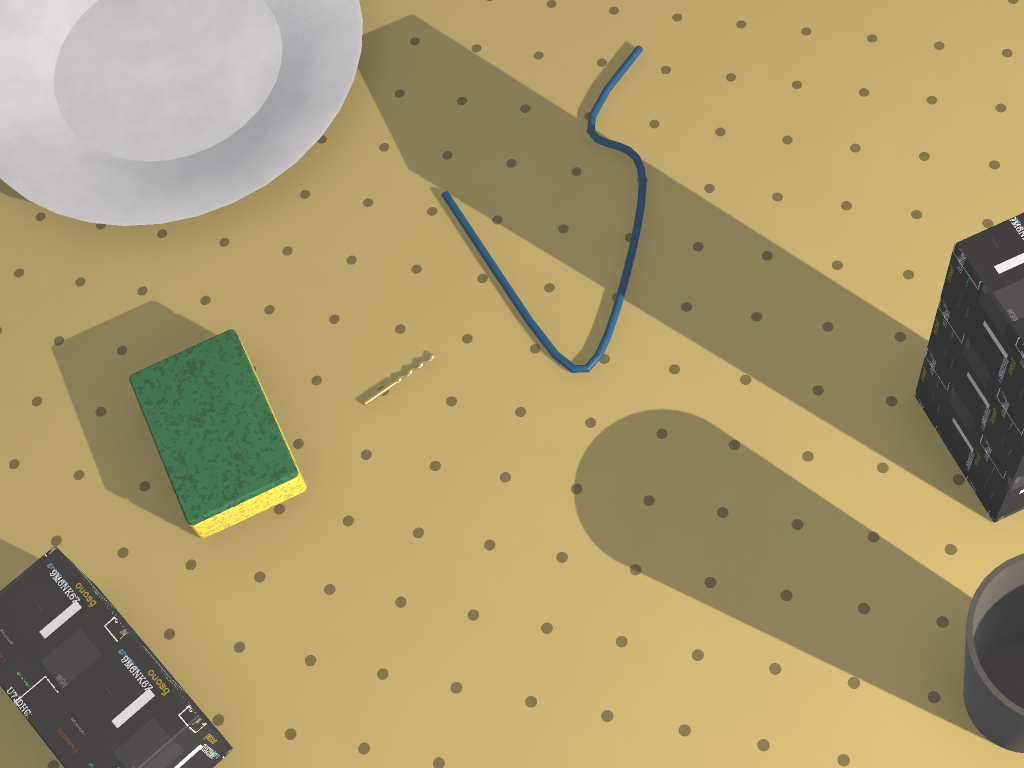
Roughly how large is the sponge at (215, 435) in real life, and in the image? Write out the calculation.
Actual size: about 10.9 cm
Opposite edges: (179, 352), (251, 515)
Size in the image = sqrt((251 - 179)^2 + (515 - 352)^2) = 178 px
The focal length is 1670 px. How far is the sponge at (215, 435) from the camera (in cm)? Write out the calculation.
Depth = focal length * actual size / size in the image = 1670 * 10.9 / 178 = 102.3 cm
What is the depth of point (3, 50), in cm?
111.7
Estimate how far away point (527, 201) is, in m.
1.04
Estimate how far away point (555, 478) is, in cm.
95.7
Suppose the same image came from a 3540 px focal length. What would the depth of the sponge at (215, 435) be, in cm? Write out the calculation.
Depth = focal length * actual size / size in the image = 3540 * 10.9 / 178 = 216.8 cm
